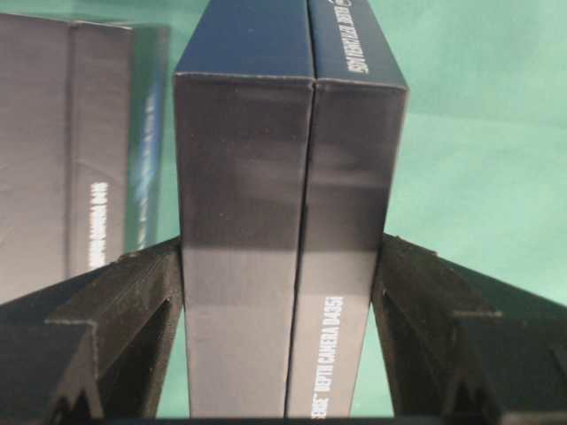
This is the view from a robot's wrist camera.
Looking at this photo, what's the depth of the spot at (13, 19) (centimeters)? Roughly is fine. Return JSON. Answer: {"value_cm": 21}
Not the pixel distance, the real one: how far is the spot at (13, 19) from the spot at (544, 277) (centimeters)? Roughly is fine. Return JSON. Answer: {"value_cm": 31}
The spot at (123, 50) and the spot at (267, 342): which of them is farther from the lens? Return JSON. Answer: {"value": "spot at (123, 50)"}
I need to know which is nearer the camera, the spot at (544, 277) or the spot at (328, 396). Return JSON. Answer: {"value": "spot at (328, 396)"}
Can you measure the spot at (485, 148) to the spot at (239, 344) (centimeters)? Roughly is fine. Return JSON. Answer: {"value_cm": 22}
